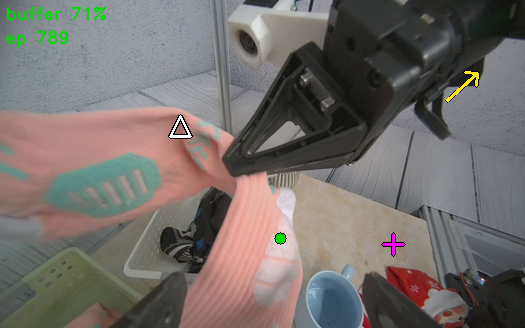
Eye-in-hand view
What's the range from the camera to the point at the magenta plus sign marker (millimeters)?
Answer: 467
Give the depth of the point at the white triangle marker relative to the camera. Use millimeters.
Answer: 105
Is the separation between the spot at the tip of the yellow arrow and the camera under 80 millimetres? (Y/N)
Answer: N
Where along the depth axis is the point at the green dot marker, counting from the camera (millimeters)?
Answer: 128
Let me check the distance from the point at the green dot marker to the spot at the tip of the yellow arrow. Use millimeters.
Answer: 191
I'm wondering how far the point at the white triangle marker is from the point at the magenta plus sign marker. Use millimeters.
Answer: 551
